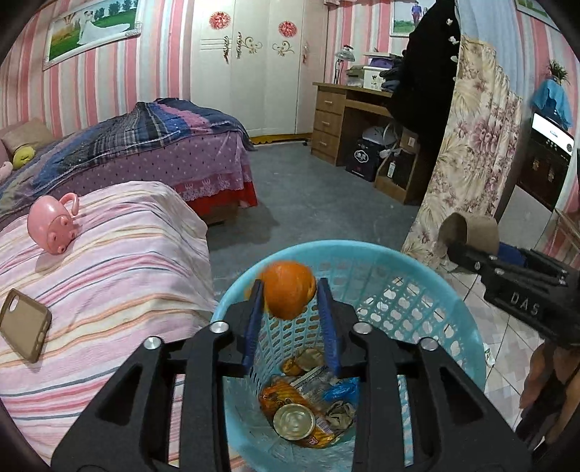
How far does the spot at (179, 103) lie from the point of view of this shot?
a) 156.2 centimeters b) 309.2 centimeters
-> a
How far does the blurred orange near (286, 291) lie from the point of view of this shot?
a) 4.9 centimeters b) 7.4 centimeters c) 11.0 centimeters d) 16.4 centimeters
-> c
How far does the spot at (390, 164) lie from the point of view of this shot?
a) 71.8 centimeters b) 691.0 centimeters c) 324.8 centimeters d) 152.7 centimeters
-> d
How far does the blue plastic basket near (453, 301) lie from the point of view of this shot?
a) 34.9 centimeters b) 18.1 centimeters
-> b
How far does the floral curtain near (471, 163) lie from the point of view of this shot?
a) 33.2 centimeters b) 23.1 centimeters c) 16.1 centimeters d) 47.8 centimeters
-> d
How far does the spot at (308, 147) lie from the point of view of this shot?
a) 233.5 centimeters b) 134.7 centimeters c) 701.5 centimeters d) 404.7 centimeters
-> a
